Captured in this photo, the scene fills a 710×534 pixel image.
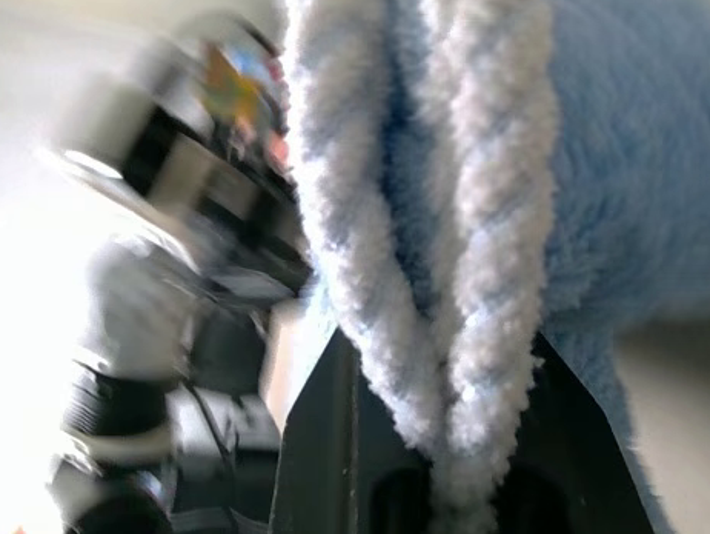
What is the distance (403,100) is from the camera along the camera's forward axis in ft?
0.212

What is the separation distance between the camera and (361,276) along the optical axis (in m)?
0.062

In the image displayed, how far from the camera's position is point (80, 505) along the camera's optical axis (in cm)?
31.6

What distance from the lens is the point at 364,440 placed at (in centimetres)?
6.0

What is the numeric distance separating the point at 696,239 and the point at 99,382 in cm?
30.0

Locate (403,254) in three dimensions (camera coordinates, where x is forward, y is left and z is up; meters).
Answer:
(0.065, -0.005, 0.001)

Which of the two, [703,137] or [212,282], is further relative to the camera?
[212,282]

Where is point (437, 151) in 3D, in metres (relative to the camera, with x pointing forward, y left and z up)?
(0.062, -0.009, 0.012)

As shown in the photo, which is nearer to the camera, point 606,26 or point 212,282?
point 606,26

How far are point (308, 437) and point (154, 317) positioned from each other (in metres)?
0.263

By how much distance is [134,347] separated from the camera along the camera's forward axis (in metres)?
0.310

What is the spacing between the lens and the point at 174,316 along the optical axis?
313mm

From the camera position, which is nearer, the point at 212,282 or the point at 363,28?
the point at 363,28

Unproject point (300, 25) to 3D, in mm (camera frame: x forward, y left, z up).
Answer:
(64, 6, 26)

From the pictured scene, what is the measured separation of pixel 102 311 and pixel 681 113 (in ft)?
0.923

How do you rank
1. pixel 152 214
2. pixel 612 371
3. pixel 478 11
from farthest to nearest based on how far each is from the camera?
pixel 152 214 → pixel 612 371 → pixel 478 11

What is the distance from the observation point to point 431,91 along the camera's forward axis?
0.203ft

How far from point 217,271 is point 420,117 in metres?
0.192

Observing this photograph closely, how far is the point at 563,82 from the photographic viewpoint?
71mm

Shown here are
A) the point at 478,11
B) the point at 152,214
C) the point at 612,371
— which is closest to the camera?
the point at 478,11

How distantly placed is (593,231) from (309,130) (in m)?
0.037

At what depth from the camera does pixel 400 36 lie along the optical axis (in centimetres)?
6.5
